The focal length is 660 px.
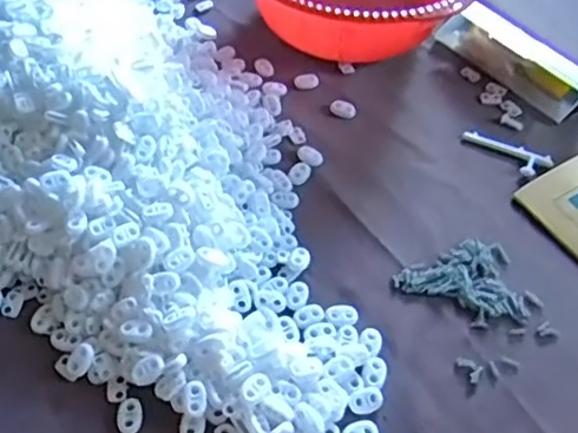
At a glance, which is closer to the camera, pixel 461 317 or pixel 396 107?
pixel 461 317

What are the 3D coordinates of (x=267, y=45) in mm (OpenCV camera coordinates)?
(-22, -171, 663)

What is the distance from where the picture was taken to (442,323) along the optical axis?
484mm

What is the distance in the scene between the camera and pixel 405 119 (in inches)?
24.31

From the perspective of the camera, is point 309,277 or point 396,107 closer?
point 309,277

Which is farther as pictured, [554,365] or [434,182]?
[434,182]

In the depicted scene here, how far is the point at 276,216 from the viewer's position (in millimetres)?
521

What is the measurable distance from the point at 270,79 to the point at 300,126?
0.068m

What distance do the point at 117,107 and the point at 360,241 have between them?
0.218 m

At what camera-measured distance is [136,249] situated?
455 mm

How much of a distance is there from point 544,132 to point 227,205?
31.1 cm

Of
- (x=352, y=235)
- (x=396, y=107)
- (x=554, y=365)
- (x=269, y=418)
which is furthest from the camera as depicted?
(x=396, y=107)

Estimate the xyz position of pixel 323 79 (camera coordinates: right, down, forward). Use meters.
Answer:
(0.033, -0.133, 0.647)

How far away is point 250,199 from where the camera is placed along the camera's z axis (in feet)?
1.716

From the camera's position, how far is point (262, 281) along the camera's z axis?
0.486m

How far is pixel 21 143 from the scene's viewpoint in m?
0.510

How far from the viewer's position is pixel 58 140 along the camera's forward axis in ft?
1.651

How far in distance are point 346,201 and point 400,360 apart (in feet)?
0.466

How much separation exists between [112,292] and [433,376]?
22.5cm

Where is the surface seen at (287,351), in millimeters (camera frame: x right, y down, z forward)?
(-2, 87, 432)

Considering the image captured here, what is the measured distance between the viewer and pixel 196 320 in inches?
17.16

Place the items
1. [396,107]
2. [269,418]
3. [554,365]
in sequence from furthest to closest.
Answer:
[396,107] > [554,365] > [269,418]

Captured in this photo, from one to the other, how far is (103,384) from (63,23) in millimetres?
322
